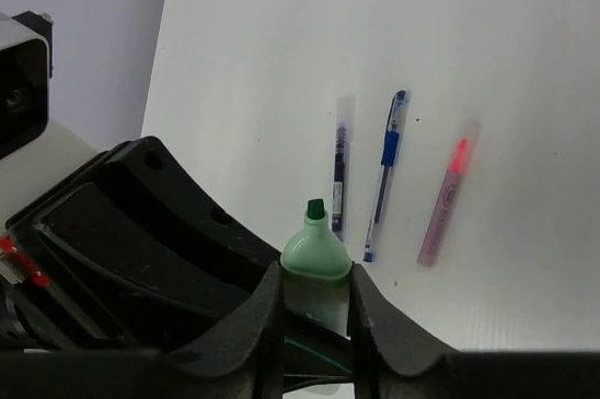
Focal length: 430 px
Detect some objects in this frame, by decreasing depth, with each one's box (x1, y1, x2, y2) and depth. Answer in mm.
1. blue pen: [364, 91, 406, 262], 366 mm
2. pink highlighter: [417, 122, 481, 267], 324 mm

